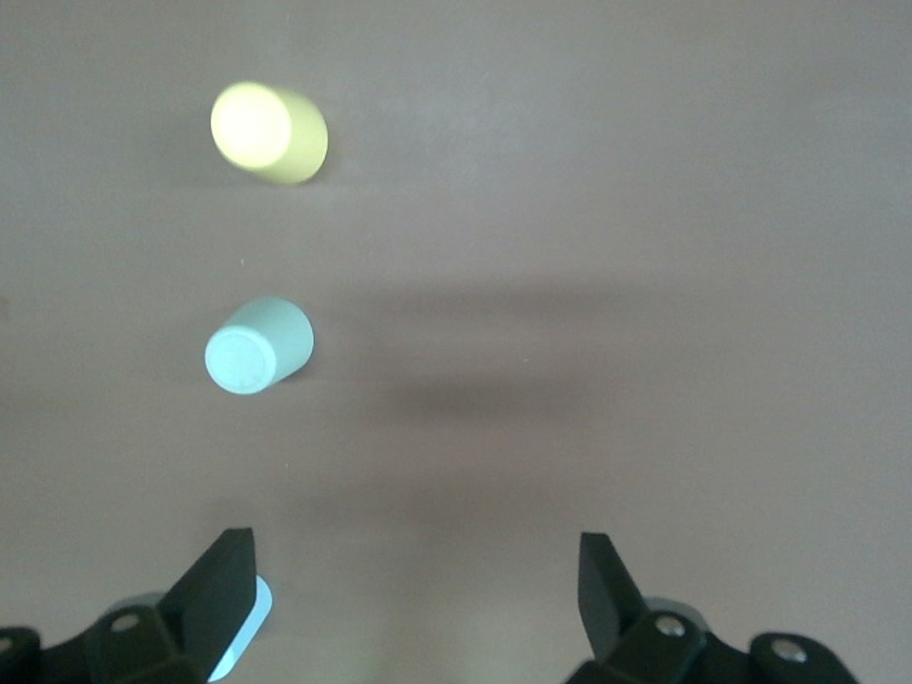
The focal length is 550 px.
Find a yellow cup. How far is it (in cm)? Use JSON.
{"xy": [271, 134], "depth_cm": 37.8}
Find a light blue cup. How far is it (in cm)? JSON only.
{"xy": [264, 342], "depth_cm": 41.3}
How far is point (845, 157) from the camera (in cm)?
46.5
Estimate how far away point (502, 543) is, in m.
0.56
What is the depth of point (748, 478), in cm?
54.0
